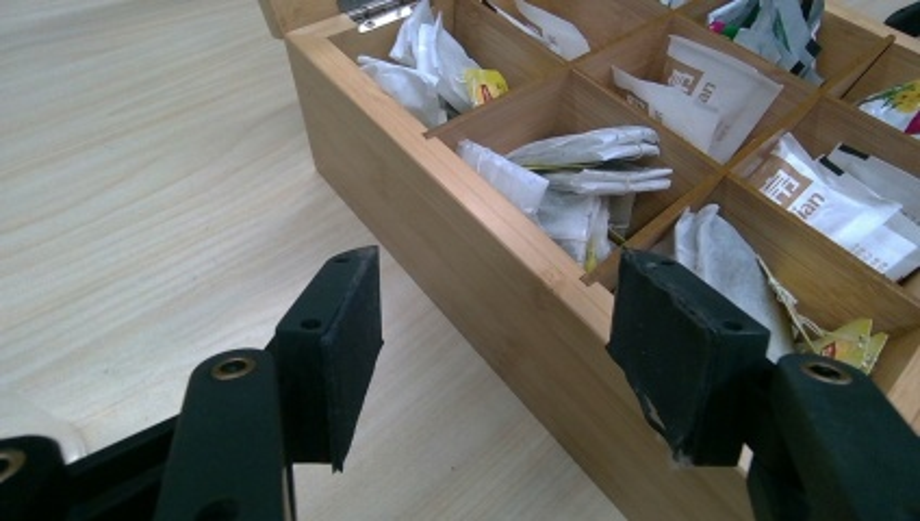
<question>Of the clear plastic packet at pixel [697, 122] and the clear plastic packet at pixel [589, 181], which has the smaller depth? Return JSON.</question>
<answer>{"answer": "clear plastic packet at pixel [589, 181]"}</answer>
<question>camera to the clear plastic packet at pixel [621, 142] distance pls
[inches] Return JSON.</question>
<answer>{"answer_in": 5.9}</answer>
